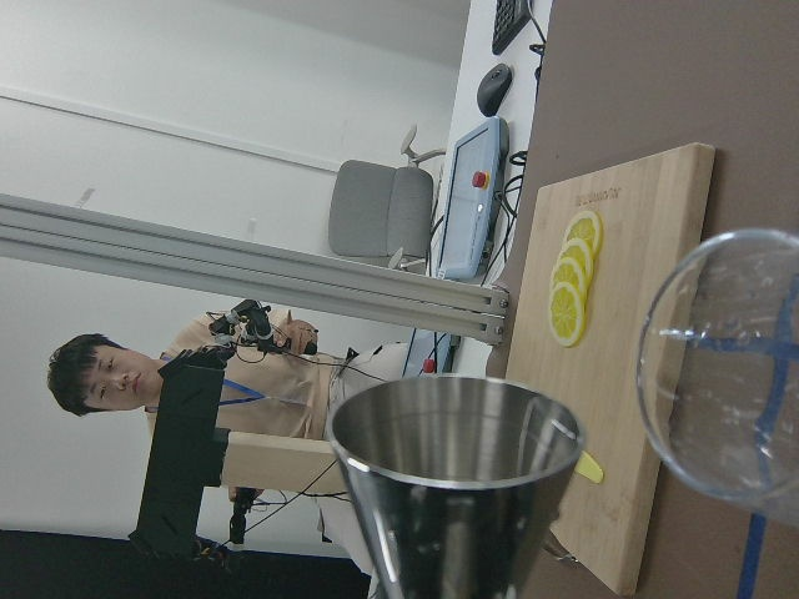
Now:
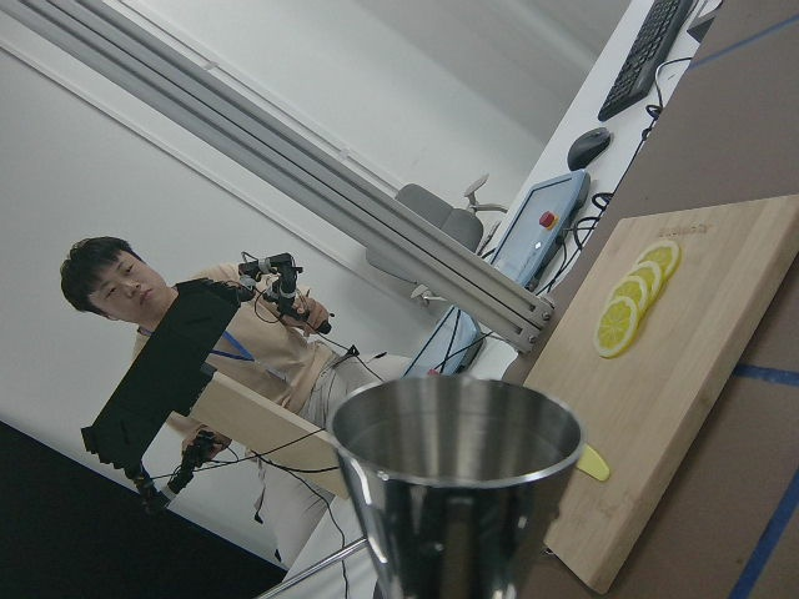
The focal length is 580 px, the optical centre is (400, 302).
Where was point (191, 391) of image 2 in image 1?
[214, 462]
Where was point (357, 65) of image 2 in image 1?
[249, 65]
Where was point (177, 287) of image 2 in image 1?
[161, 372]
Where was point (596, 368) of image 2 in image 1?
[561, 360]
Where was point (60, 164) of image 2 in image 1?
[7, 276]
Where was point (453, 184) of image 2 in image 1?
[387, 147]
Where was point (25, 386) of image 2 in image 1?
[67, 493]
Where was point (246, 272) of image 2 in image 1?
[218, 331]
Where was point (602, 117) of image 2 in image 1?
[497, 51]
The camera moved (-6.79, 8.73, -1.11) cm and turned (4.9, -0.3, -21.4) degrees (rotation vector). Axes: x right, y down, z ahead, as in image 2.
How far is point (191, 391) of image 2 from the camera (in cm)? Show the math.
In image 1: (214, 462)
Lens distortion: small
Corrected for the turn = (214, 462) rotated by (-4.9, 0.3, 21.4) degrees = (158, 434)
Disparity in y = 434 − 391 = 43 px
Pixels from centre = 434 − 302 = 132 px
Depth = (focal length × move down − pixels from centre × move ahead) ÷ disparity = (580 × 8.73 − 132 × (-1.11)) ÷ 43 = (5063.4 − (-146.52)) ÷ 43 = 5209.92 ÷ 43 = 121.2 cm
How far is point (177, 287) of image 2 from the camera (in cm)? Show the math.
In image 1: (161, 372)
Lens distortion: small
Corrected for the turn = (161, 372) rotated by (-4.9, 0.3, 21.4) degrees = (144, 329)
Disparity in y = 329 − 287 = 42 px
Pixels from centre = 329 − 302 = 27 px
Depth = (focal length × move down − pixels from centre × move ahead) ÷ disparity = (580 × 8.73 − 27 × (-1.11)) ÷ 42 = (5063.4 − (-29.97)) ÷ 42 = 5093.37 ÷ 42 = 121.3 cm
